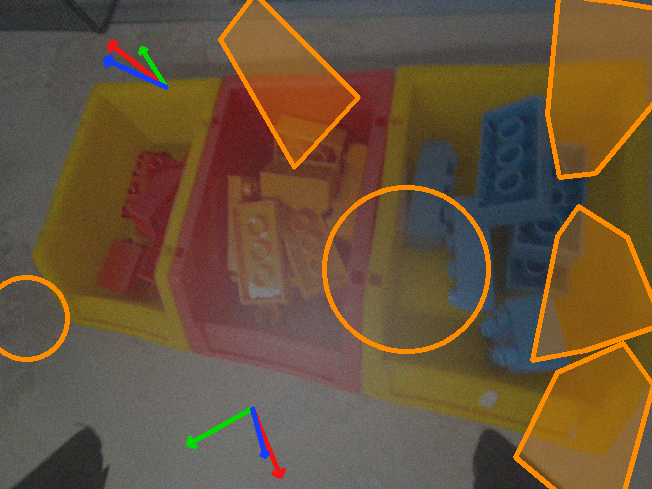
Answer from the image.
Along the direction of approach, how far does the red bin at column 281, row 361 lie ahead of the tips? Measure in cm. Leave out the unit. 12.9
